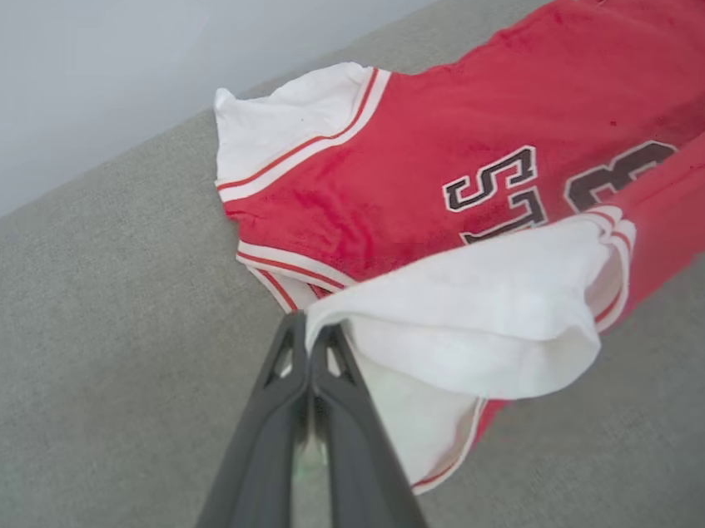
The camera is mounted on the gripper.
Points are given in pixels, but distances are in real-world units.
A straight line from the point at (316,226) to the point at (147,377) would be 0.155 metres long.
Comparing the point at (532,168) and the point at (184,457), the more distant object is the point at (532,168).
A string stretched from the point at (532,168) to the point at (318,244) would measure 0.154 metres.
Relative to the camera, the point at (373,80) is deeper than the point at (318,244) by 0.050 metres.
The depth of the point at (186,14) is 0.358 metres.
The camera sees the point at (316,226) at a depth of 0.291 metres.
